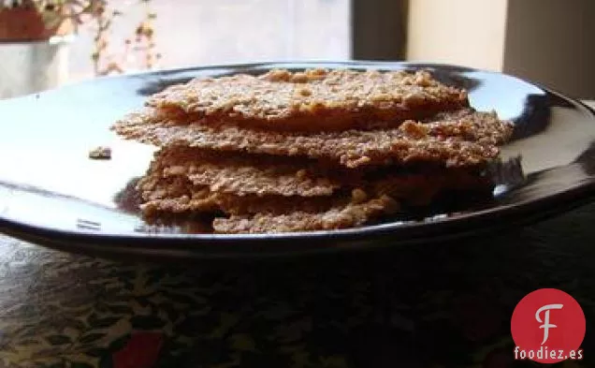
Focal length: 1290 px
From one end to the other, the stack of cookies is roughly 100 mm.
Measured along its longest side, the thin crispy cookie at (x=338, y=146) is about 99 mm.
